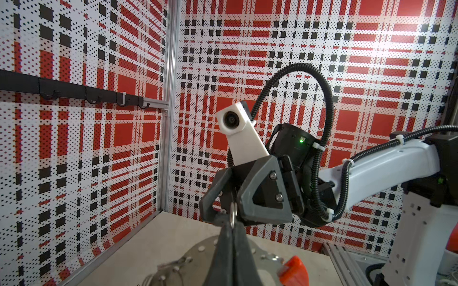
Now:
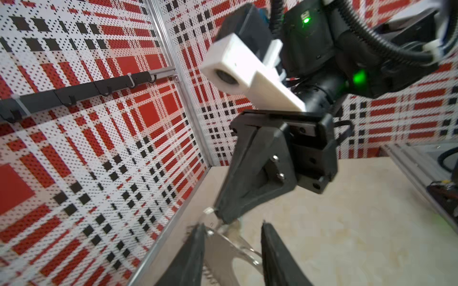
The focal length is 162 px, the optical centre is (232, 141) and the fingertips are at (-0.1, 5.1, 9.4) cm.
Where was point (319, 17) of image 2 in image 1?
[306, 146]
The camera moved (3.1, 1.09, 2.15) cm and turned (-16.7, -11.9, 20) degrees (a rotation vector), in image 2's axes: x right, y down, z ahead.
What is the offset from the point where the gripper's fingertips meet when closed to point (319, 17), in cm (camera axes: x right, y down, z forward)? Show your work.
In image 1: (306, 146)
Lens distortion: small, but non-square pixels can throw off triangulation
Depth by eye ~ 15.2 cm
Right of the camera ~ 8.2 cm
Down from the camera ~ -11.0 cm
From the fingertips = (right, down, depth) - fingertips = (8.2, -11.0, 15.2) - (-0.1, 5.1, 9.4) = (8.3, -16.1, 5.8) cm
Would closing now pinch that exact spot? no
